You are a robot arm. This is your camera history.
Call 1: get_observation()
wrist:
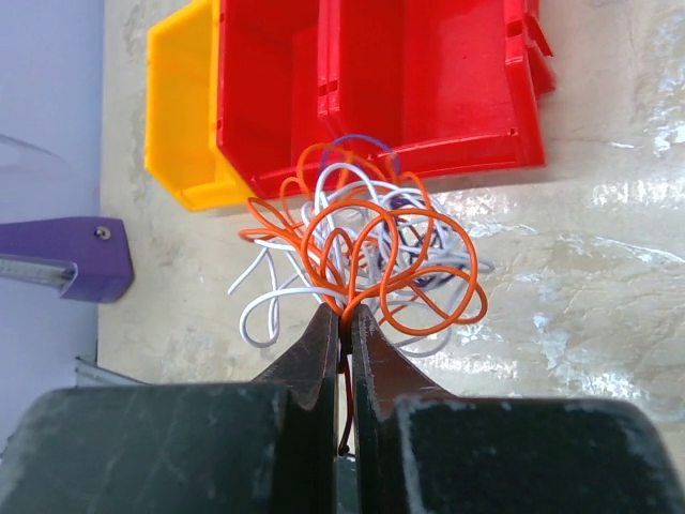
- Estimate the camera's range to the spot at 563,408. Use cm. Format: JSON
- {"result_cm": 3.2}
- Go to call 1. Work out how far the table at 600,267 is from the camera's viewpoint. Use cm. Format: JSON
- {"result_cm": 24.5}
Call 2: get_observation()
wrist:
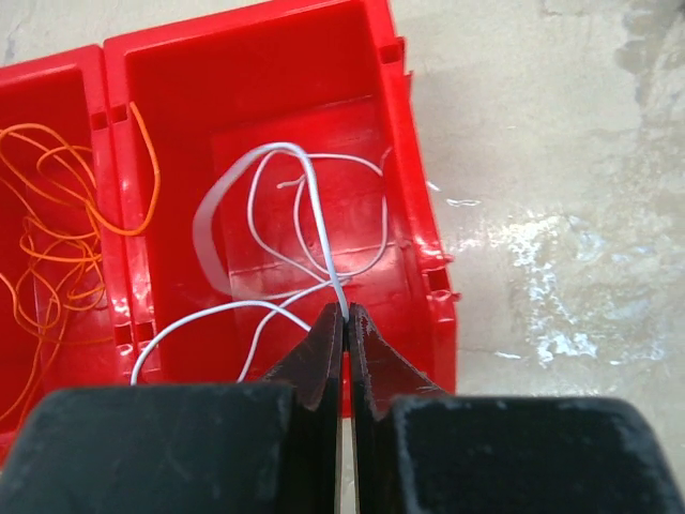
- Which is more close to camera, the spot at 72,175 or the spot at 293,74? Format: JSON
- {"result": "spot at 293,74"}
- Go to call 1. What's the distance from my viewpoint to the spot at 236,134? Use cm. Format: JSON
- {"result_cm": 34.9}
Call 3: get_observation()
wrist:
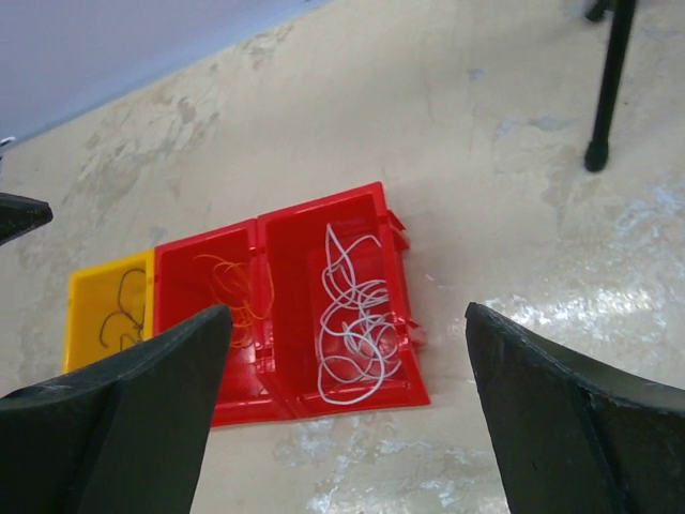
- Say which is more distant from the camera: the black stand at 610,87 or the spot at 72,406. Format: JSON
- {"result": "black stand at 610,87"}
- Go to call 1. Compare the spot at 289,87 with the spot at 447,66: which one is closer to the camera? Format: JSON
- {"result": "spot at 447,66"}
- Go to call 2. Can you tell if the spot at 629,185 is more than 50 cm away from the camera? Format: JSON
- {"result": false}
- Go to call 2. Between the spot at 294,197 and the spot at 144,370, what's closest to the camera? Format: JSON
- {"result": "spot at 144,370"}
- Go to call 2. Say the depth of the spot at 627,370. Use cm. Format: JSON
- {"result_cm": 21.4}
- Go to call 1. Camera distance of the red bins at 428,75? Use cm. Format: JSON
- {"result_cm": 31.2}
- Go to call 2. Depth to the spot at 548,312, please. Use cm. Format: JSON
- {"result_cm": 22.0}
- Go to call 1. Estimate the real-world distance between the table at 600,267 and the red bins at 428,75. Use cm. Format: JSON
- {"result_cm": 18.1}
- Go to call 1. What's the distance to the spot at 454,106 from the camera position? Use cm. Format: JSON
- {"result_cm": 29.9}
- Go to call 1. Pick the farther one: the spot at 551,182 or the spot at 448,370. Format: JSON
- {"result": "spot at 448,370"}
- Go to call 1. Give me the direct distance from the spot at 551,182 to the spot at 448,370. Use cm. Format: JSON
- {"result_cm": 14.5}
